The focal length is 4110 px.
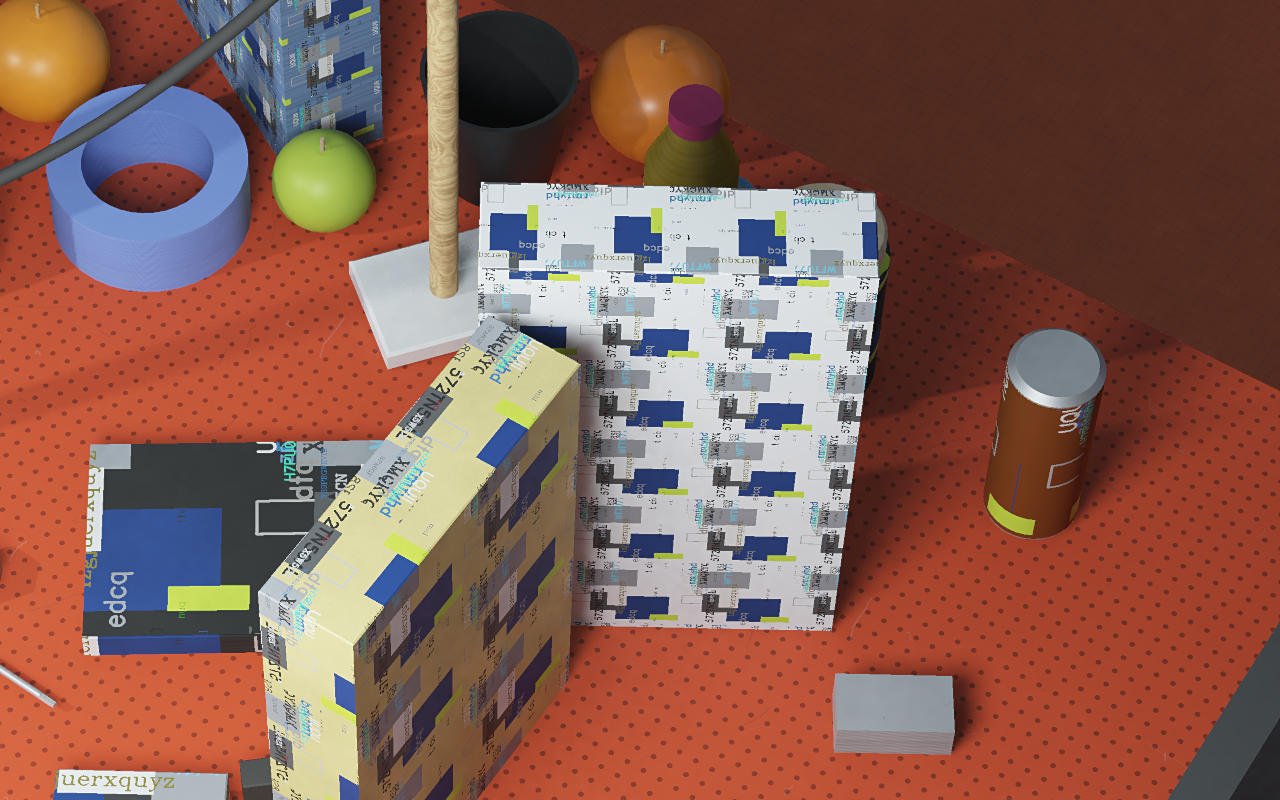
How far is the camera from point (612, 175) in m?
2.43

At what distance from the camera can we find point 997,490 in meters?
2.26

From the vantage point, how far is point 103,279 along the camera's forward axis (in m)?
2.37

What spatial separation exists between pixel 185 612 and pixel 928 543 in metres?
0.41

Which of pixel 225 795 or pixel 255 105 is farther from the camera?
pixel 255 105

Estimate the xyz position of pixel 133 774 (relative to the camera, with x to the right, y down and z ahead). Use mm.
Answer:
(-265, 196, 2150)

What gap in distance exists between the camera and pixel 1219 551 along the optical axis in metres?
2.29

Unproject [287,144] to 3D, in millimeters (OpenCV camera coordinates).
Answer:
(-204, -148, 2373)

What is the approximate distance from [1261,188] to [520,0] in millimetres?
671

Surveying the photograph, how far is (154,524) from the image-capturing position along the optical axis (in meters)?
2.25

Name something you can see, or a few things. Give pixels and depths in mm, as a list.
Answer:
- cup [510,98]: 2426 mm

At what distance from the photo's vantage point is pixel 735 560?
218.9cm

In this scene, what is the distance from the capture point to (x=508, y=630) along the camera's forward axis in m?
2.08

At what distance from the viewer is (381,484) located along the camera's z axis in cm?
194.0

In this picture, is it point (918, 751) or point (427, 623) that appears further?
point (918, 751)

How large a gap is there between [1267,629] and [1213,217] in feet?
4.29

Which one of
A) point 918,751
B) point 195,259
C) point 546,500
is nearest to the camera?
point 546,500

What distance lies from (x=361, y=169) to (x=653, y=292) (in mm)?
410
